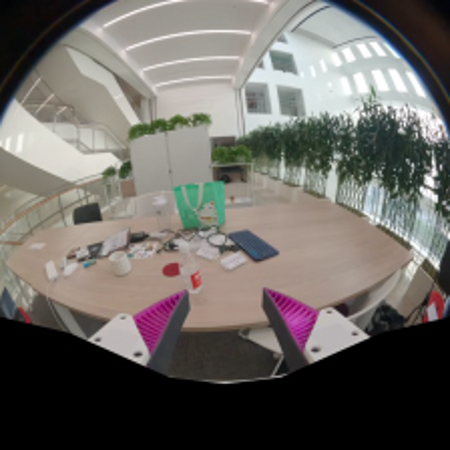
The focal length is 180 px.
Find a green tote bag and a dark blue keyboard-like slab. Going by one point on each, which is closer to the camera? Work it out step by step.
Green tote bag: pixel (199, 205), depth ≈ 94.1 cm
Dark blue keyboard-like slab: pixel (254, 246), depth ≈ 76.6 cm
Depths: 76.6 < 94.1
Answer: dark blue keyboard-like slab
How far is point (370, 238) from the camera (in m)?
0.721
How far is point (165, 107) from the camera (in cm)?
560.7
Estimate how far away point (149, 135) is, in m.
2.727
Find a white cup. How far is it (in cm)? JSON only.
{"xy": [121, 264], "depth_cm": 59.6}
